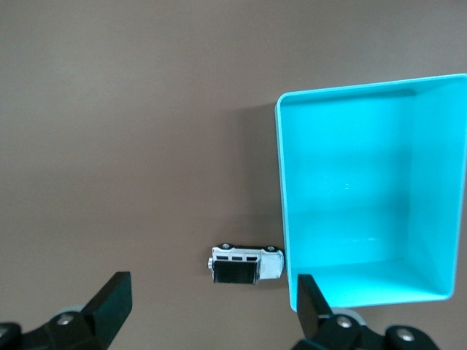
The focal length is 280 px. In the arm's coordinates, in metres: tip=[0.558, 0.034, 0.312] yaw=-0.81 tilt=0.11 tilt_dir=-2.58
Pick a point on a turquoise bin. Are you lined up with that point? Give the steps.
Turquoise bin: at (372, 153)
Going straight down, the gripper lands at: (230, 169)
Error right in the picture ~ 0.236 m
Error up in the picture ~ 0.025 m
Picture right, in the arm's axes = (cos(yaw), sin(yaw)) = (cos(-0.81), sin(-0.81)) = (0.689, -0.724)
Picture up, in the arm's axes = (-sin(yaw), cos(yaw)) = (0.724, 0.689)
Move = error right * picture right + error up * picture up = 0.236 * (0.689, -0.724) + 0.025 * (0.724, 0.689) = (0.181, -0.154) m
Goal = tip + move = (0.558, 0.034) + (0.181, -0.154) = (0.739, -0.120) m
Distance to move = sqrt(0.181**2 + (-0.154)**2) = 0.238 m
Lined up (within 0.02 m)? 0.238 >= 0.02, so no
